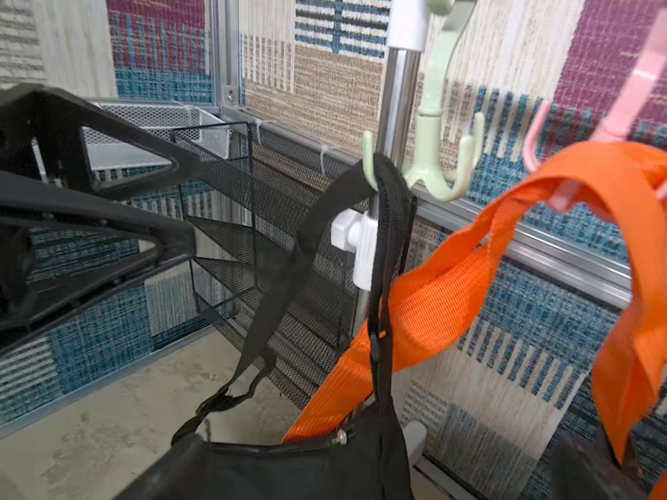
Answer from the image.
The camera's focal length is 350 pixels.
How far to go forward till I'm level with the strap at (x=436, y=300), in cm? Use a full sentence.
Measured along the approach axis, the fingertips are short of the strap at (x=436, y=300) by 11.5 cm.
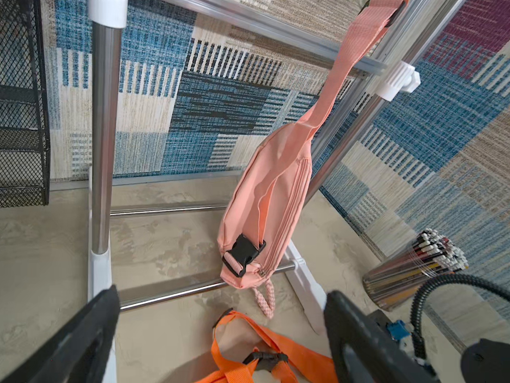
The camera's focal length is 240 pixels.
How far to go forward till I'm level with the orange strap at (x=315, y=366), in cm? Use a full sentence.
Measured along the approach axis, the fingertips are short of the orange strap at (x=315, y=366) by 16.0 cm.
